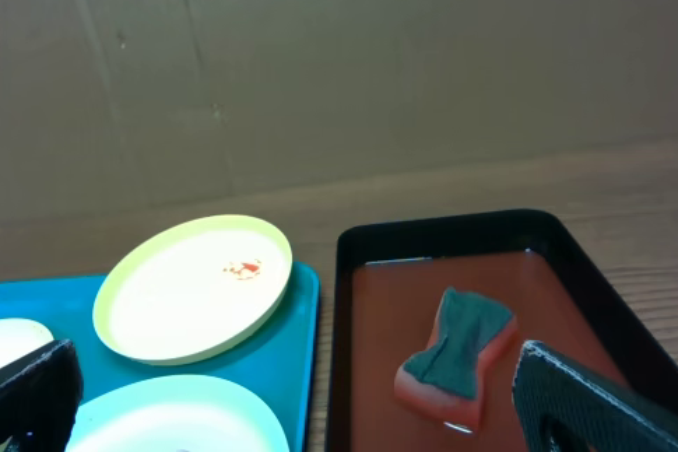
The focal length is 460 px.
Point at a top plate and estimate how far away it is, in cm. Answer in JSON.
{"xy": [192, 291], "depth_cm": 43.3}
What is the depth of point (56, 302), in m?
0.478
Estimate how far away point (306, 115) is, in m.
0.609
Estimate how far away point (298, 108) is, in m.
0.605
